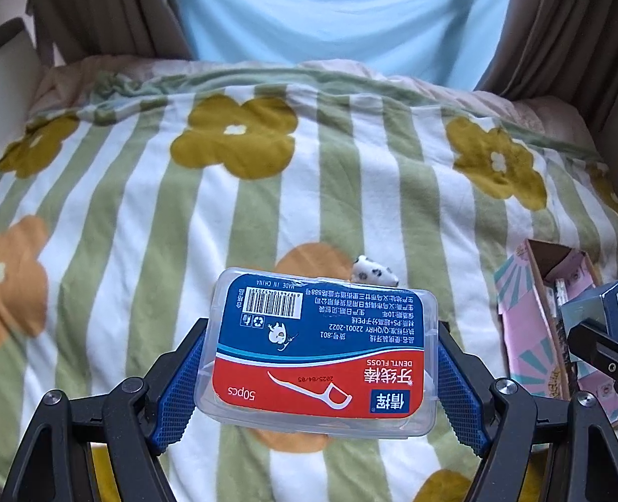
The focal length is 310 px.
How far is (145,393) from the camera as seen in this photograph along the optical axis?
6.7 centimetres

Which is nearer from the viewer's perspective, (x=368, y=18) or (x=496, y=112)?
(x=496, y=112)

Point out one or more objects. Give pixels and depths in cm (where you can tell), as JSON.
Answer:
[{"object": "clear dental floss box", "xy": [321, 352]}, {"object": "pink cardboard box", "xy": [529, 337], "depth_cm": 34.1}]

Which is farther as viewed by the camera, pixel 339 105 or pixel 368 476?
pixel 339 105

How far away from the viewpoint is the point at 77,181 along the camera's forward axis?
0.49 metres

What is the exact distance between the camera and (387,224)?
0.49 meters

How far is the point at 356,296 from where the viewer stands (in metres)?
0.10

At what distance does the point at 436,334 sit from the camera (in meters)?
0.09

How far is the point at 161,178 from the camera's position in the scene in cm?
48.6

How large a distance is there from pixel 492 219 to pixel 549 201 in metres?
0.20

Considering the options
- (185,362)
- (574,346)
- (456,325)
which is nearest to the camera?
(185,362)

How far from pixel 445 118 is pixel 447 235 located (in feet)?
1.04

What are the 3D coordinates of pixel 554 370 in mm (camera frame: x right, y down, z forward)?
(305, 153, 274)

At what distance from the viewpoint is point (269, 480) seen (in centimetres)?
28.2

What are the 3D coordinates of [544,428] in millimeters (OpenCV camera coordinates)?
(59, 46, 51)

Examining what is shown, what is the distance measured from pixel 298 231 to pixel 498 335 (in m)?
0.36

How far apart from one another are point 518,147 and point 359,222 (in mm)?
468

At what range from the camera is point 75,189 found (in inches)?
18.45
